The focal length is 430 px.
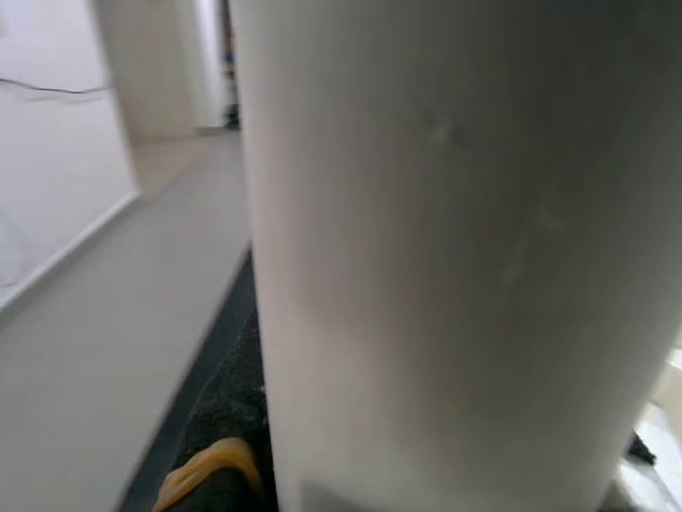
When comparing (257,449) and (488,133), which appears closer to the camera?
(488,133)

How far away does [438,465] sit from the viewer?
63 millimetres

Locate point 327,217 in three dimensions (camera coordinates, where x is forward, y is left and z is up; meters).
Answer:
(0.052, 0.002, 0.004)

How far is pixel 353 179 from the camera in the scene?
0.049 metres

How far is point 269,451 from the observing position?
0.065 m

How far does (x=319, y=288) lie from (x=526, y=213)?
1.04 inches

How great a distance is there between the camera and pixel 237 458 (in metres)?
0.062

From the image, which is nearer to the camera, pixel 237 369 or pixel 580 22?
pixel 580 22

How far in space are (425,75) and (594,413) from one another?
0.050 m

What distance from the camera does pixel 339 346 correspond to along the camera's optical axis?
5.7cm

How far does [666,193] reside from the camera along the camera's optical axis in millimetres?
47

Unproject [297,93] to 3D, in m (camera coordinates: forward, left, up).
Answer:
(0.048, 0.005, 0.018)

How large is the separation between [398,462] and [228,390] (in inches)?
1.10

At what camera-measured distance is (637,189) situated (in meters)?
0.046

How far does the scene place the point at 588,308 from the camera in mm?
51

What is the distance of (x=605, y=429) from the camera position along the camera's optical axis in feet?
0.200

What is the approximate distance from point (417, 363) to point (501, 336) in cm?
1.1

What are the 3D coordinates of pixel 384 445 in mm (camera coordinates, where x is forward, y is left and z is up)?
(62, -6, -28)

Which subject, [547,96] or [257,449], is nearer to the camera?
[547,96]

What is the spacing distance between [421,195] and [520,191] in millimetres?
10

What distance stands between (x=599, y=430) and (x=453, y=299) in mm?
32
